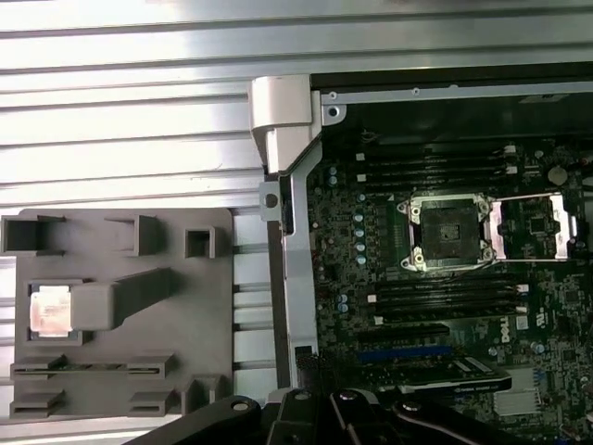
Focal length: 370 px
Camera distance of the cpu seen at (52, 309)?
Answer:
Around 354 mm.
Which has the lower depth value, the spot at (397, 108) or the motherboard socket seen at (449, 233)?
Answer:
The spot at (397, 108) is closer.
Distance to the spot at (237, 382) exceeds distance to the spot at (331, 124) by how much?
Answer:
The spot at (237, 382) is 158 mm farther back.
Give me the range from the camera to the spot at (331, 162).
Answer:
365 mm from the camera.
